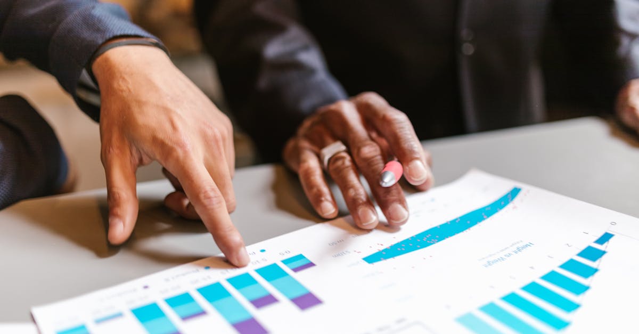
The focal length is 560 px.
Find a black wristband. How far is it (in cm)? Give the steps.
Position in the image: (119, 44)
Endpoints: (87, 64), (161, 43)
Apparent size = √((161 − 87)² + (64 − 43)²) = 77 px
Physical size ≈ 6.0 cm
Distance from the camera = focal length × physical size ÷ apparent size = 560 × 6.0 ÷ 77 = 43.6 cm
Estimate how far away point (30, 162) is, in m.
0.441
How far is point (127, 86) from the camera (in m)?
0.411
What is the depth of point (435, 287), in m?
0.334
